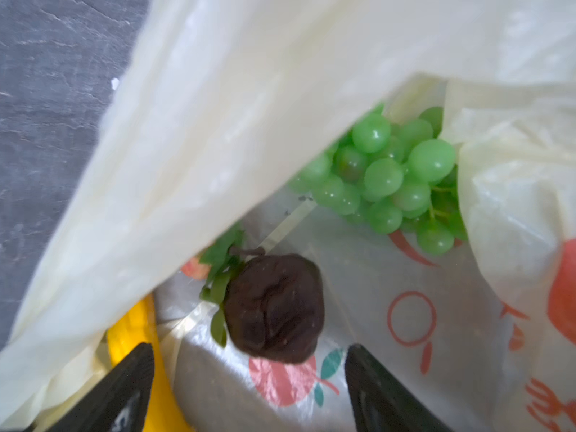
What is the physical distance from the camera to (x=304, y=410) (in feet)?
0.51

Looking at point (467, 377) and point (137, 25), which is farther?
point (137, 25)

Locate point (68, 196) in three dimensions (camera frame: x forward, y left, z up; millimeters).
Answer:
(164, 170, 15)

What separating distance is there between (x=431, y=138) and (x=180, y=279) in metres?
0.17

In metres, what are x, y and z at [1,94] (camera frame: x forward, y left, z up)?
(0.173, 0.247, 0.099)

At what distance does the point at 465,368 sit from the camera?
6.77 inches

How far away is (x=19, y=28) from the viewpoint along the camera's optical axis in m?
0.18

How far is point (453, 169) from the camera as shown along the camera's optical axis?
5.40 inches

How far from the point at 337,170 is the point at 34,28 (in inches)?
11.58

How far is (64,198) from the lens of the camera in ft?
0.54

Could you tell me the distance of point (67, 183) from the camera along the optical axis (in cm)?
16.5

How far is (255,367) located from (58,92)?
0.851 ft

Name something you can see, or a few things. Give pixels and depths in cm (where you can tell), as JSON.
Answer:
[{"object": "yellow fruit", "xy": [134, 328], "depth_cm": 12.6}, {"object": "pink-red fruit", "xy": [193, 269]}, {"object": "dark brown wrinkled fruit", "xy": [276, 306]}]

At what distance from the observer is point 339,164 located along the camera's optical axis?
140mm

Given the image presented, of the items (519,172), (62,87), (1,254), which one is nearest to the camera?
(519,172)

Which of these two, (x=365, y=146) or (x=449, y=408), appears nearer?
(x=365, y=146)

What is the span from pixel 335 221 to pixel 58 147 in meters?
0.23

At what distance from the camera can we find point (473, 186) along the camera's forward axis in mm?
122
